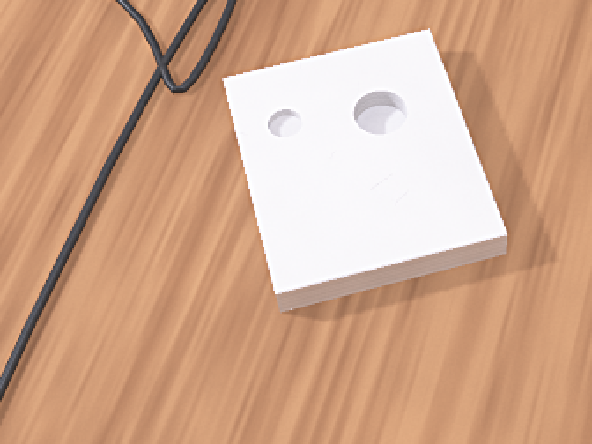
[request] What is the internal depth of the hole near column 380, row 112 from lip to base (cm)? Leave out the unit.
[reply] 1
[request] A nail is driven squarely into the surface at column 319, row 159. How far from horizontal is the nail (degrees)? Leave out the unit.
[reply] 90
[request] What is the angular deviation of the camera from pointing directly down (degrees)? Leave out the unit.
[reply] 32
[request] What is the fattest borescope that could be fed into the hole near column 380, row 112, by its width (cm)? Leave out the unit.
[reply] 2
